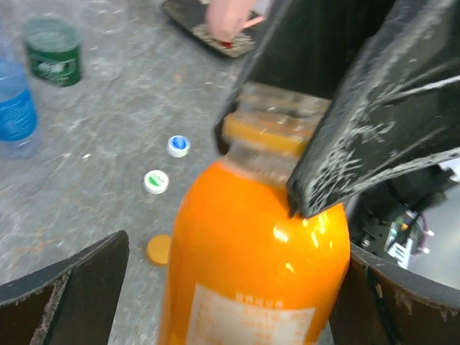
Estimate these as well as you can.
Input: How far must the arm move sideways so the gripper is aligned with the cap at [179, 144]? Measure in m. No need to be exact. Leave out the unit. Count right as positive.
Output: -0.07
Input: Along the direction of approach, how far does the cap at [179, 144] lie ahead of the tips? Measure in m. No need to be exact. Leave out the unit.
Output: 0.29
Input: Fingertips to the bottle at [255, 273]: how far? Measure in m. No need to be exact. Leave out the unit.
Output: 0.06
